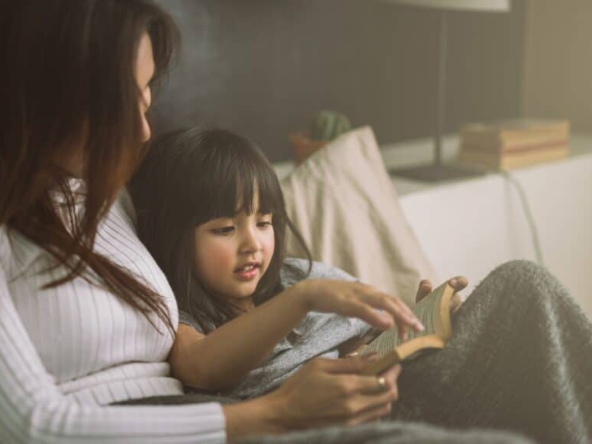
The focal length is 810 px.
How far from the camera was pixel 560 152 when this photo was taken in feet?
7.23

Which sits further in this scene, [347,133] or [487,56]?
[487,56]

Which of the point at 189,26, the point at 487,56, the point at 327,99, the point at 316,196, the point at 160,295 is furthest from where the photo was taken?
the point at 487,56

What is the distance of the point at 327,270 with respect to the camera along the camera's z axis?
129cm

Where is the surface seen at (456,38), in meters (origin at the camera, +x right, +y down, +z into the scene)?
(0.48, -0.55, 2.46)

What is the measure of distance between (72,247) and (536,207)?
151 centimetres

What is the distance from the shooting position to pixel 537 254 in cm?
213

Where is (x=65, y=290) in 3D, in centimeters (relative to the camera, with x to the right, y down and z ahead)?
(-25, 7, 86)

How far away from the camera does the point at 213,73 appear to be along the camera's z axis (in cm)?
186

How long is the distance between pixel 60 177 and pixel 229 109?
3.51ft

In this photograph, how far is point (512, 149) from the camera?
81.7 inches

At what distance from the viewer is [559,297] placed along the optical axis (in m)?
0.99

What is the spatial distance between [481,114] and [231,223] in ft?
5.65

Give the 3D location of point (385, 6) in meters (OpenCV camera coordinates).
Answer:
(0.24, -0.59, 2.22)

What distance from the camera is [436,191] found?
1.82 meters

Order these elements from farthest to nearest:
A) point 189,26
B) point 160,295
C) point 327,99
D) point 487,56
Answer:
point 487,56
point 327,99
point 189,26
point 160,295

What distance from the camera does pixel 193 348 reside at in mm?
1002

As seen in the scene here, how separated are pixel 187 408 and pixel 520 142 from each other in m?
1.48

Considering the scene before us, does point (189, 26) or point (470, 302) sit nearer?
point (470, 302)

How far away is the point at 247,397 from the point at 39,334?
1.04 ft

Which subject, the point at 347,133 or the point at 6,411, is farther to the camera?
the point at 347,133

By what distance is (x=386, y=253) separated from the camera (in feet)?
4.95

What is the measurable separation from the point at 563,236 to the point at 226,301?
133 centimetres
